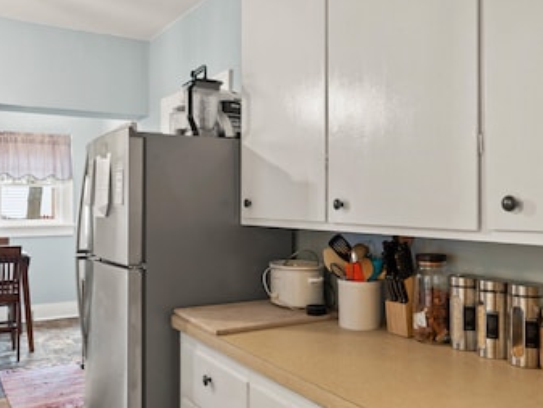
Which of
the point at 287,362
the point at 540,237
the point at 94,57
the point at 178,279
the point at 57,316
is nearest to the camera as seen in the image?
the point at 540,237

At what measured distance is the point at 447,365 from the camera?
1451mm

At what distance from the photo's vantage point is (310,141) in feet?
6.11

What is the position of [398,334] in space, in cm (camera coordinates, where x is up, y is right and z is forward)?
(-43, 41, 178)

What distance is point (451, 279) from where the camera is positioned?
5.42 ft

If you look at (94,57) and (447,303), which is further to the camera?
(94,57)

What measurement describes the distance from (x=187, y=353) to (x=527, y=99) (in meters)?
1.38

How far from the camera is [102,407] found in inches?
88.2

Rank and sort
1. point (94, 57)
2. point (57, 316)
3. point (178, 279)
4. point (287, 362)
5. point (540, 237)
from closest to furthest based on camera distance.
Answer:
point (540, 237) → point (287, 362) → point (178, 279) → point (94, 57) → point (57, 316)

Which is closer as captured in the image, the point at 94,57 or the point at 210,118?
the point at 210,118

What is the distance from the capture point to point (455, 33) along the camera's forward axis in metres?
1.37

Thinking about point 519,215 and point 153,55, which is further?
point 153,55

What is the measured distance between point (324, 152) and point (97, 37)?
111 inches

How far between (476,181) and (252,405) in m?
0.87

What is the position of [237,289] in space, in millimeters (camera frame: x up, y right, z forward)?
(-351, -140, 2205)

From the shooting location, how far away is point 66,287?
5.95 metres

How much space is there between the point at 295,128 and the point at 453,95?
0.67 meters

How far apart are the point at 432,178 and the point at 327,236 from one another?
2.93 feet

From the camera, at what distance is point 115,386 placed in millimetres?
2086

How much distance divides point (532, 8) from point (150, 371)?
1665 millimetres

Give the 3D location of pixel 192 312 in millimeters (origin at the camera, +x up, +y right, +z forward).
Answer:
(-404, -296, 2002)

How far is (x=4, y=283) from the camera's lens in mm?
4486

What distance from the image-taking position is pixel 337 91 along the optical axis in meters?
1.74
